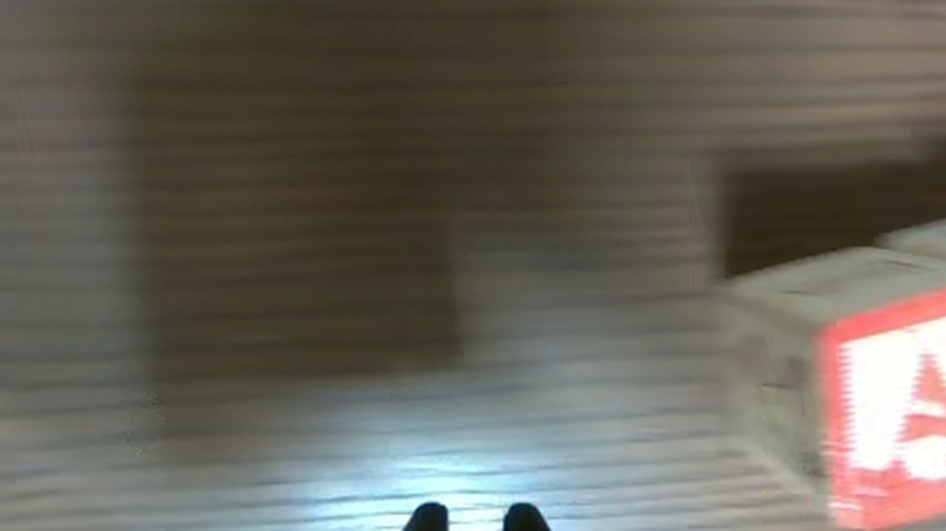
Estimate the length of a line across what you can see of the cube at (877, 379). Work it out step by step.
True size ≈ 4.2 cm
Edge pixels: (857, 251), (900, 522)
Size in pixels = √((900 - 857)² + (522 - 251)²) = 274 px
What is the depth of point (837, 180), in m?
0.12
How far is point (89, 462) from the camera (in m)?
0.11
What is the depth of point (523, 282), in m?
0.12
